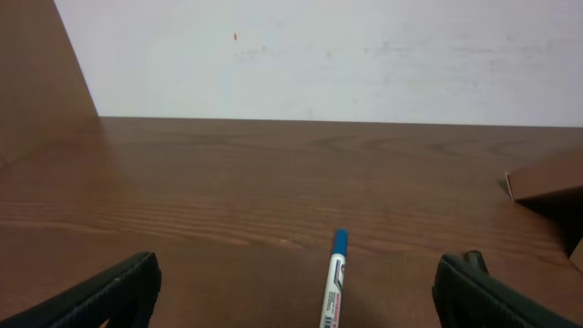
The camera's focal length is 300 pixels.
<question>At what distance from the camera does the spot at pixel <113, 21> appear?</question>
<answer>59.7 centimeters.</answer>
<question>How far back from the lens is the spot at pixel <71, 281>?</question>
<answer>30.1 centimeters.</answer>
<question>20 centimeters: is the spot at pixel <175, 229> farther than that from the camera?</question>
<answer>Yes.</answer>
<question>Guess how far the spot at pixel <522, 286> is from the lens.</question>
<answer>27.5 centimeters.</answer>
